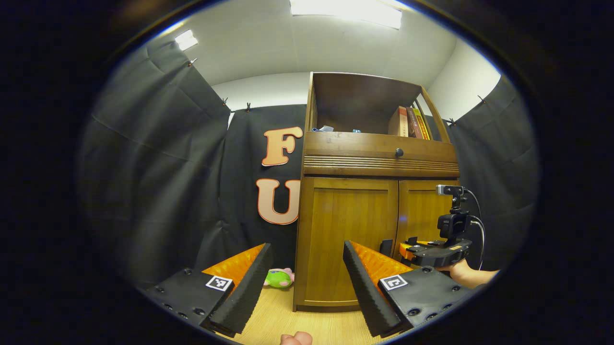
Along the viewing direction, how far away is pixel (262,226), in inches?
35.9 in.
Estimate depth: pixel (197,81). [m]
0.636 m.
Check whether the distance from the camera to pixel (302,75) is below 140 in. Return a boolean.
True
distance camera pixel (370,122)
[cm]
84.9 cm.
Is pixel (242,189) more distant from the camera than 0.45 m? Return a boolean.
True
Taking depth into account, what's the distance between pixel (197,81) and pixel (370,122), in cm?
120.1 cm.
